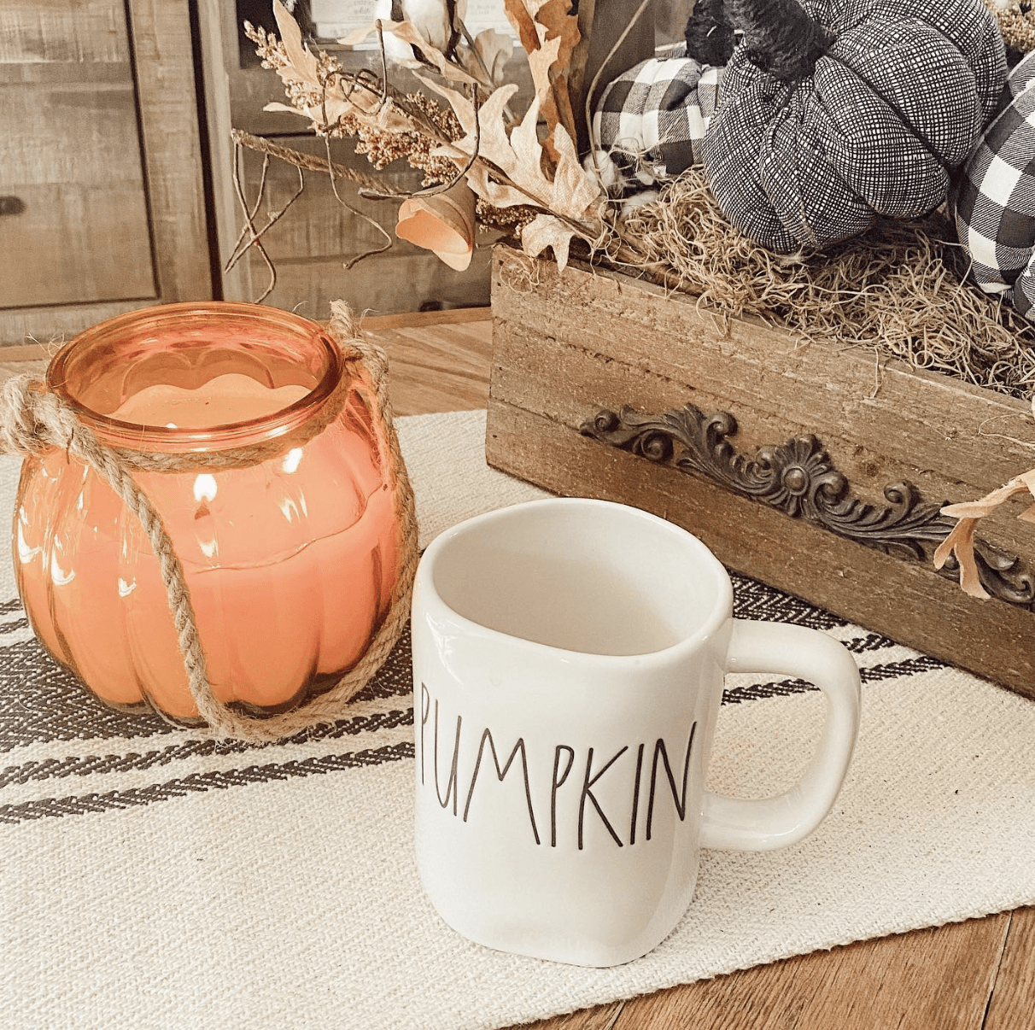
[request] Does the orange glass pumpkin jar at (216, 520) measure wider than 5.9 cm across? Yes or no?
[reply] yes
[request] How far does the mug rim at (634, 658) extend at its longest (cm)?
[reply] 9.4
